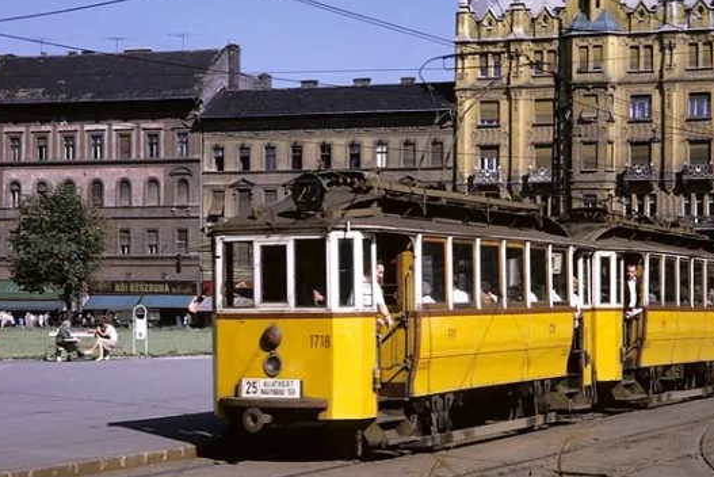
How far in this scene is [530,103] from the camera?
76153mm

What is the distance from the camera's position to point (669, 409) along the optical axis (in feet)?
75.5

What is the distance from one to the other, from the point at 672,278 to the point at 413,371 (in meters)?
10.2

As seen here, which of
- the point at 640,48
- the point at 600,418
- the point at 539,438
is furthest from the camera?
the point at 640,48

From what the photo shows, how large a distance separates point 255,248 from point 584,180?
61458mm

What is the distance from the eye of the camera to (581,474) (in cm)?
1373

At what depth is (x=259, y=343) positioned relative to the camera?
48.1 ft

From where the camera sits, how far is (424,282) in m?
15.3

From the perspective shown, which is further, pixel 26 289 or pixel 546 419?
pixel 26 289

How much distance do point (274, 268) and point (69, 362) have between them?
949 inches

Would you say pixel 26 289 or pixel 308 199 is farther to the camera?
pixel 26 289

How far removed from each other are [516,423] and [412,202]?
389cm

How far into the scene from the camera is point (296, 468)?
47.3 ft

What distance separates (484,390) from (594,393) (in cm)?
387

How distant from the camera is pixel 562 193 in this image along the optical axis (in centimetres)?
3401

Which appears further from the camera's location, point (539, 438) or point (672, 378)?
point (672, 378)

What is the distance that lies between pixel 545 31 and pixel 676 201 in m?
12.4

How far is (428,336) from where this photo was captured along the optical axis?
1513 cm

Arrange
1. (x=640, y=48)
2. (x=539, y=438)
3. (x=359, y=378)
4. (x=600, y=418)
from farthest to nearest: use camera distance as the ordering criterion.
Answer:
(x=640, y=48), (x=600, y=418), (x=539, y=438), (x=359, y=378)

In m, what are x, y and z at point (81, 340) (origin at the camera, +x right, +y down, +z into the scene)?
(-10.79, 4.02, 52.82)

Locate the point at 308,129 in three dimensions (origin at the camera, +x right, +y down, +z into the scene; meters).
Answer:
(-2.90, -6.49, 79.81)

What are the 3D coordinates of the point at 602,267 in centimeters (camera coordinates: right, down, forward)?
(386, 46, 2093)

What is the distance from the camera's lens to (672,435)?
59.8ft
